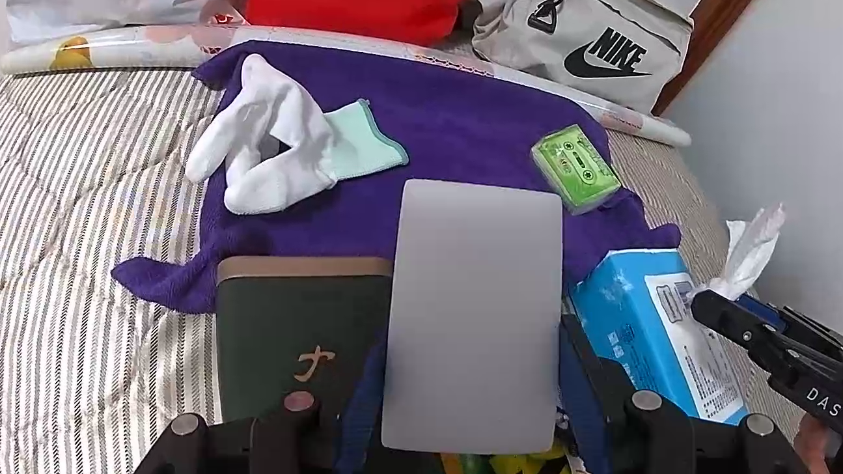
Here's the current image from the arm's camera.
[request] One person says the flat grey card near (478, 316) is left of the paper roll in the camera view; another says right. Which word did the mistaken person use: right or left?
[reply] left
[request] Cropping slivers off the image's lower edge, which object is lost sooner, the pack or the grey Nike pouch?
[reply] the pack
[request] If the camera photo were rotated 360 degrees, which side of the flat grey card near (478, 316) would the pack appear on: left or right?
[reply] right
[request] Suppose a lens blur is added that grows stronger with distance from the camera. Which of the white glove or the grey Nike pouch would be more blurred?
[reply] the grey Nike pouch
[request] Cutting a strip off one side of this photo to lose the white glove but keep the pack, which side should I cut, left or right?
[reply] left
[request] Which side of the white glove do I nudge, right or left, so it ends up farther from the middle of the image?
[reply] right
